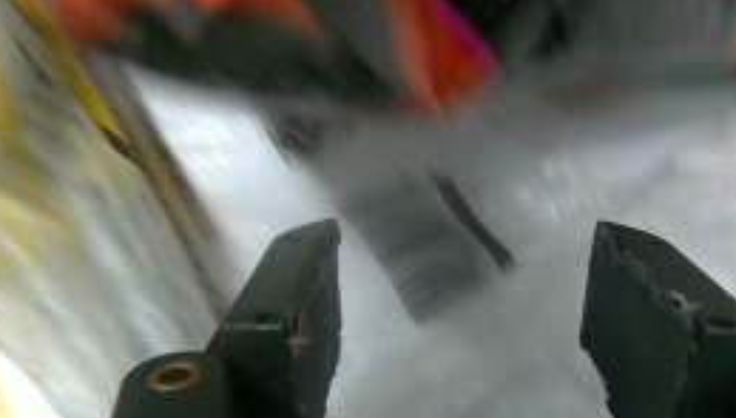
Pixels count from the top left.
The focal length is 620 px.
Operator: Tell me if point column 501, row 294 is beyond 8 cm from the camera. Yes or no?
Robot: Yes
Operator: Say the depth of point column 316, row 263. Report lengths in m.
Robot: 0.085 m
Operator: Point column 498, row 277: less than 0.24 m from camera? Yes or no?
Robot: Yes
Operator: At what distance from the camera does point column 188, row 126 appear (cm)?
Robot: 18.3 cm
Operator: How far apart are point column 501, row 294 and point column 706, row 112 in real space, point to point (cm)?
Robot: 7.8 cm
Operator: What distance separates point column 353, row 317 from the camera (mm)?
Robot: 152 mm
